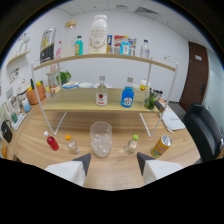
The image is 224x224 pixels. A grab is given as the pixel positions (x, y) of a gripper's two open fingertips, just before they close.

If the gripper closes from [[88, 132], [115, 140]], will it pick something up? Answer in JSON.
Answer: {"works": true}

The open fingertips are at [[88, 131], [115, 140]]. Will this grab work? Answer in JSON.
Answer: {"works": true}

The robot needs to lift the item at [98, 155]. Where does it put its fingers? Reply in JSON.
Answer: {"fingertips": [[87, 135], [114, 135]]}

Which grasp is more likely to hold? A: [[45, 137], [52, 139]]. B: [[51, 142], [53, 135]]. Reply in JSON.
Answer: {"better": "A", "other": "slips"}

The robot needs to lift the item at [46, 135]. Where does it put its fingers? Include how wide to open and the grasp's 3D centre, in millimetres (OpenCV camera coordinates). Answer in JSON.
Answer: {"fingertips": [[45, 140], [52, 135]], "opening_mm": 41, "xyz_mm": [-245, 100, 262]}

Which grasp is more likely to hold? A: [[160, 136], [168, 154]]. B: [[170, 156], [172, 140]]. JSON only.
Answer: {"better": "A", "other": "slips"}

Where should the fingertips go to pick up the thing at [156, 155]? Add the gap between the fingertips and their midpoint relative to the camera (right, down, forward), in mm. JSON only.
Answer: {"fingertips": [[159, 137], [167, 153]], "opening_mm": 81, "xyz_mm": [200, 124, 277]}

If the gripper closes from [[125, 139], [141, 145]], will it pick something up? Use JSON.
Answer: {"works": true}

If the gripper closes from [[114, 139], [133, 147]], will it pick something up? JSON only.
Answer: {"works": false, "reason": "slips"}

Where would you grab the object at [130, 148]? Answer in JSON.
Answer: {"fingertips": [[125, 138], [141, 145]]}

